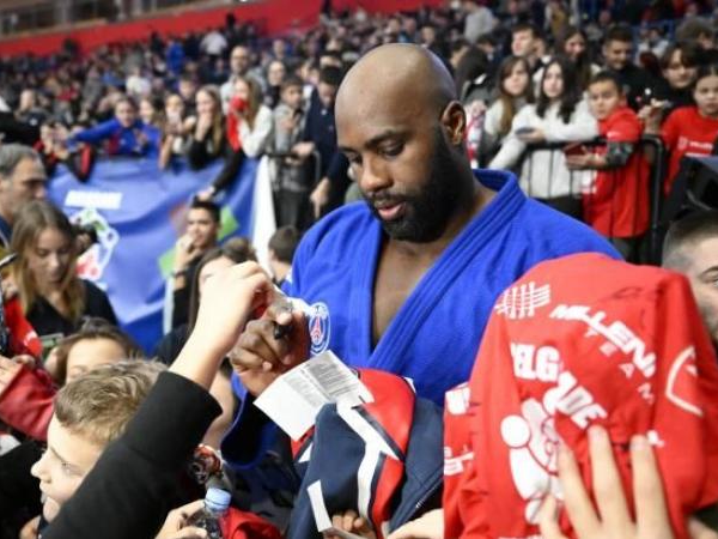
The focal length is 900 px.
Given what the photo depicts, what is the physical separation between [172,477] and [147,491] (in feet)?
0.13

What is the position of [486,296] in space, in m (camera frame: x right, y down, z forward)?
(0.24, 0.05, 1.67)

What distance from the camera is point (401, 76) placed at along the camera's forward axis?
1.73m

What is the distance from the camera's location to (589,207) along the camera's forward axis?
471 cm

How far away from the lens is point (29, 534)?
80.3 inches

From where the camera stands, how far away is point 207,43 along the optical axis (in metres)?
18.8

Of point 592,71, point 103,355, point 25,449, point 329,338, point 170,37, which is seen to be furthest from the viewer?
point 170,37

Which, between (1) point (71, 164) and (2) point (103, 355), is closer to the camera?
(2) point (103, 355)

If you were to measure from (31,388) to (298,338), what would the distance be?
92cm

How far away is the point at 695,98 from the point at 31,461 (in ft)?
13.0

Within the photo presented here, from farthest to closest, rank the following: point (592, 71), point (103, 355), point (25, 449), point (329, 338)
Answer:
point (592, 71) → point (103, 355) → point (25, 449) → point (329, 338)

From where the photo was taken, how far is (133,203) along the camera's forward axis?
6.06m

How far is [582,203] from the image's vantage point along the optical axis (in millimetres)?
4723

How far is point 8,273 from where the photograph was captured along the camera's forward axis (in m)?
3.51

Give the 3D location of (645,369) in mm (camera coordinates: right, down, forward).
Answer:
(306, 107, 957)

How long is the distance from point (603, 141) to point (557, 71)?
2.15 feet

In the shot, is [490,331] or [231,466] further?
[231,466]

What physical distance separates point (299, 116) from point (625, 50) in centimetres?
231

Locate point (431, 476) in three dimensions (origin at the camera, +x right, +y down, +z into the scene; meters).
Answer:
(0.10, 0.30, 1.30)

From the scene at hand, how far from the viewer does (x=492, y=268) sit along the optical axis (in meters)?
1.70

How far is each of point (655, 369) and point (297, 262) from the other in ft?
3.89

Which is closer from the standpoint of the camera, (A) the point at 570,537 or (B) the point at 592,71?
(A) the point at 570,537

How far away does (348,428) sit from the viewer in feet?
4.41
